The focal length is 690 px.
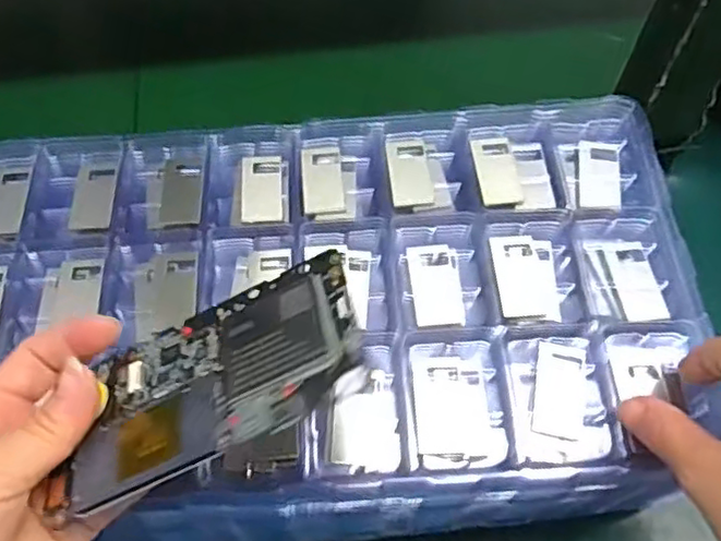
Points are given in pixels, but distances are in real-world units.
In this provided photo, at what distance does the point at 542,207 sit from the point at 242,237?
0.16 metres

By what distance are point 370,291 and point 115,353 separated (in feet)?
0.41

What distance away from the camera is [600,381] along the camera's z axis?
12.58 inches

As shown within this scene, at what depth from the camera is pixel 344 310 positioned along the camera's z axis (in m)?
0.24

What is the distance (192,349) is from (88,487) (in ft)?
0.19

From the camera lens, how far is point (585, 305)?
33.9 centimetres

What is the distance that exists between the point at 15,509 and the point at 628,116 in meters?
0.35

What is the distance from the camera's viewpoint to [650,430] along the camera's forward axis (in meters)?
0.29

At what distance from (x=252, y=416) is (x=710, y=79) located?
368 mm

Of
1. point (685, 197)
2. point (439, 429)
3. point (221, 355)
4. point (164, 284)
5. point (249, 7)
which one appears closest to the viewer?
point (221, 355)

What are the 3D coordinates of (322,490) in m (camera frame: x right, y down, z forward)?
(-0.016, 0.094, 0.292)

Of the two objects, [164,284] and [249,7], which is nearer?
[164,284]

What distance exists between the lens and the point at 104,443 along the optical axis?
24.0 cm

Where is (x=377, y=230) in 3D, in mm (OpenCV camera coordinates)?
(9, -20, 355)

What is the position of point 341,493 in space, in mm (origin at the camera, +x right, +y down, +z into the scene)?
(-8, 95, 293)

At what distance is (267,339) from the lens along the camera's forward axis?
0.24m

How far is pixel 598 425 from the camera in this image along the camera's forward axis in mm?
312

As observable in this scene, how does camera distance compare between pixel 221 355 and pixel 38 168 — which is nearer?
pixel 221 355

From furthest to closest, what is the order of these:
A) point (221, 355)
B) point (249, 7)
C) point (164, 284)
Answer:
point (249, 7) > point (164, 284) > point (221, 355)

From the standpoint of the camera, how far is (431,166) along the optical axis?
0.38 meters

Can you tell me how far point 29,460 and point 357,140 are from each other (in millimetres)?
235

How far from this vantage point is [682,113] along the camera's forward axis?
451 millimetres

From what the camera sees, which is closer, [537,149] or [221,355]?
[221,355]
